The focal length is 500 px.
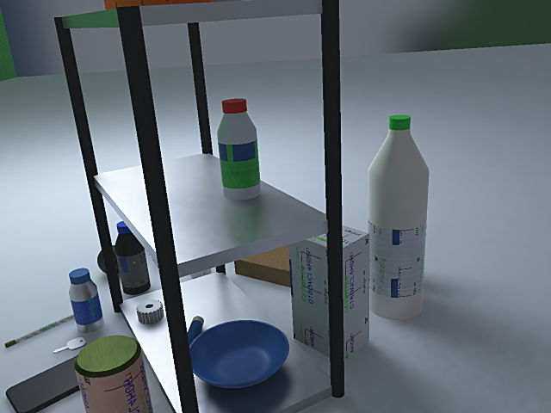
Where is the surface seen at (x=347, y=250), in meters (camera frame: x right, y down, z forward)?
(0.093, 0.057, 0.652)

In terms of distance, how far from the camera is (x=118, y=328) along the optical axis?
81.6cm

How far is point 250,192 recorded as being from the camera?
0.635m

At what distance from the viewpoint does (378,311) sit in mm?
801

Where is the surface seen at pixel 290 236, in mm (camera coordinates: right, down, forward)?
(16, 32, 538)

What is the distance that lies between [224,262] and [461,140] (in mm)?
1472

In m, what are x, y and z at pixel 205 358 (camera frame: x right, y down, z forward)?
(-0.096, 0.208, 0.691)

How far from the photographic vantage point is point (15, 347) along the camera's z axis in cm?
78.4

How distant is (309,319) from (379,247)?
152mm

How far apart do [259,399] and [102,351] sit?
199mm

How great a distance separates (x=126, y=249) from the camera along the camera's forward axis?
87.9cm

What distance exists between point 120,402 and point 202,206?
24.0 centimetres

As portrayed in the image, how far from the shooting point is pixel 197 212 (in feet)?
1.974

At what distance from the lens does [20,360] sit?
75.1 centimetres

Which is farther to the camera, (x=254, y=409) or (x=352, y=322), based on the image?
(x=352, y=322)

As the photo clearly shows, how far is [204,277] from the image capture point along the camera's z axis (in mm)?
925

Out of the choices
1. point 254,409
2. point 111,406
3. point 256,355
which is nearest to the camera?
point 111,406

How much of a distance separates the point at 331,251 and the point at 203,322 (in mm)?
299

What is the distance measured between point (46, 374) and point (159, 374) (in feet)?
0.543

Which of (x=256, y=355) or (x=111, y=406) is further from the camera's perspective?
(x=256, y=355)

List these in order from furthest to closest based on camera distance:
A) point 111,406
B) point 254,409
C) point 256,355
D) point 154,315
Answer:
point 154,315
point 256,355
point 254,409
point 111,406

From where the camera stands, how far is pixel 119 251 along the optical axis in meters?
0.883
